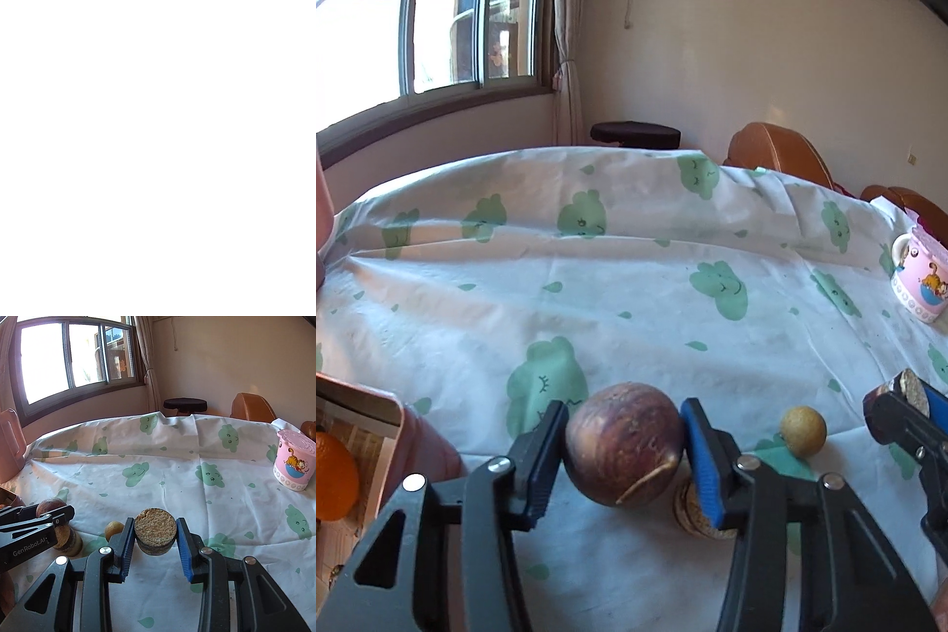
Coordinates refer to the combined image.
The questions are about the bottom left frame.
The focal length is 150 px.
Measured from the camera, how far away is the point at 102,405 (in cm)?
145.4

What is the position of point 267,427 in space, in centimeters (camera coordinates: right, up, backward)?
(26.3, 11.6, -27.7)

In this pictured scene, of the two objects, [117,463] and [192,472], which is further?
[117,463]

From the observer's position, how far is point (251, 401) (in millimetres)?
952

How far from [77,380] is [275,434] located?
1.66 metres

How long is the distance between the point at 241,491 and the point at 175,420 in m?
0.20

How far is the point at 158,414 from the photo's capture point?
337 millimetres

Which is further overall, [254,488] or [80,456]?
[80,456]

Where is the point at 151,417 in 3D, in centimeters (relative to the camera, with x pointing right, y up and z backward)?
(-1.5, 13.2, -32.9)

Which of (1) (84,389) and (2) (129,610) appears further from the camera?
(1) (84,389)

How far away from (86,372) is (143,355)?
3.056ft

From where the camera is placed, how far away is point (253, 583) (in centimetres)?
4.5

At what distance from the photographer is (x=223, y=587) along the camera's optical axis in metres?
0.04

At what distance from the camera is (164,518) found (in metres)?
0.11

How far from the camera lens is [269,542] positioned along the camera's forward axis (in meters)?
0.12

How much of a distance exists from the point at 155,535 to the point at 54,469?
0.988 feet

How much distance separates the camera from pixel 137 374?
72.28 inches
